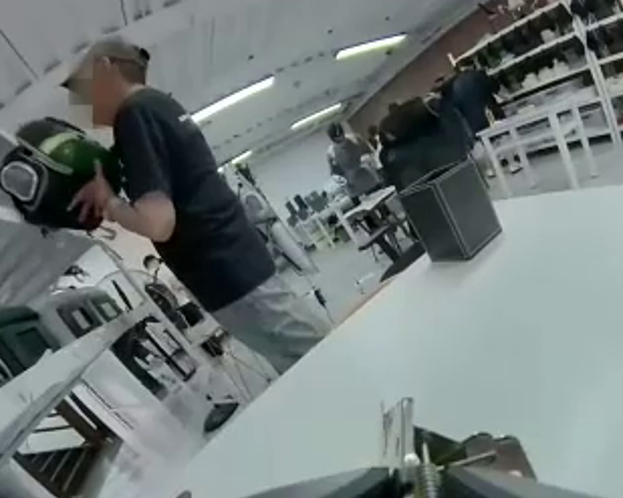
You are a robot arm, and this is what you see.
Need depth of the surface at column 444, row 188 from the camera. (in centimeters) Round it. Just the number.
37
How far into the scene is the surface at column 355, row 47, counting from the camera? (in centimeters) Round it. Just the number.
378
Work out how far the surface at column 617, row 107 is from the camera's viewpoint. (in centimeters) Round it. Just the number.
244
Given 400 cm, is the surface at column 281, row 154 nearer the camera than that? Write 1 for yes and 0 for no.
0
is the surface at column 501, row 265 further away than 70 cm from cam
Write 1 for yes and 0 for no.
0
